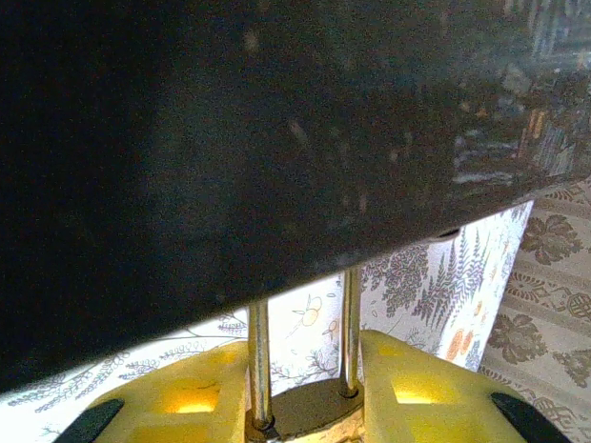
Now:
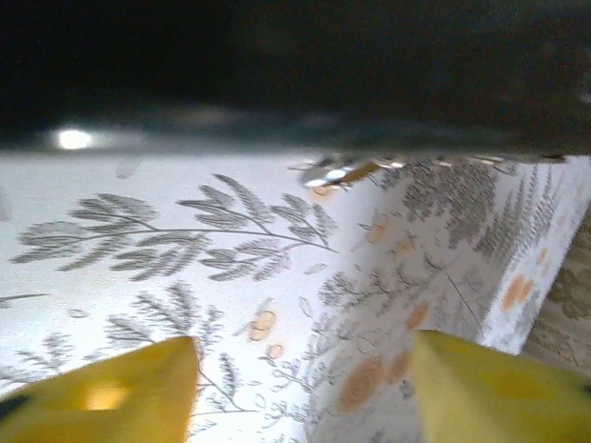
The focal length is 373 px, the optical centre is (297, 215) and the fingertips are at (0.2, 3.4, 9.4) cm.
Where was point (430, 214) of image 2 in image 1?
[366, 290]
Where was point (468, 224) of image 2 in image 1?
[404, 292]
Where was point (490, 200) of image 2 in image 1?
[423, 266]
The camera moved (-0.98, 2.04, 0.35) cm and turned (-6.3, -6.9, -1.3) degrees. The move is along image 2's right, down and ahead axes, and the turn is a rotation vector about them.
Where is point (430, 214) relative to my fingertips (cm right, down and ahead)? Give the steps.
Same point in image 1: (366, 290)
Lens distortion: small
Corrected for the turn = (366, 290) rotated by (6.3, 6.9, 1.3) degrees = (411, 252)
Shift in y = 252 − 214 = 38 px
Pixels from centre = 252 − 215 = 37 px
Depth = (focal length × move down − pixels from centre × move ahead) ÷ shift = (373 × 2.04 − 37 × 0.35) ÷ 38 = (760.92 − 12.95) ÷ 38 = 747.97 ÷ 38 = 19.7 cm
Right of the camera = (x − centre x) × depth ÷ focal length = (430 − 297) × 19.7 ÷ 373 = 7.0 cm
Down from the camera = (y − centre y) × depth ÷ focal length = (214 − 215) × 19.7 ÷ 373 = -0.1 cm
Offset = (right, down, depth) − fingertips = (7.0, -0.1, 19.7) − (0.2, 3.4, 9.4) = (6.8, -3.5, 10.3) cm
Between the fingers? no
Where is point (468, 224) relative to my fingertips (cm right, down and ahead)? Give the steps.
Same point in image 1: (404, 292)
Lens distortion: small
Corrected for the turn = (404, 292) rotated by (6.3, 6.9, 1.3) degrees = (451, 255)
Shift in y = 255 − 224 = 31 px
Pixels from centre = 255 − 215 = 40 px
Depth = (focal length × move down − pixels from centre × move ahead) ÷ shift = (373 × 2.04 − 40 × 0.35) ÷ 31 = (760.92 − 14) ÷ 31 = 746.92 ÷ 31 = 24.1 cm
Right of the camera = (x − centre x) × depth ÷ focal length = (468 − 297) × 24.1 ÷ 373 = 11.0 cm
Down from the camera = (y − centre y) × depth ÷ focal length = (224 − 215) × 24.1 ÷ 373 = 0.6 cm
Offset = (right, down, depth) − fingertips = (11.0, 0.6, 24.1) − (0.2, 3.4, 9.4) = (10.8, -2.8, 14.7) cm
Between the fingers? no
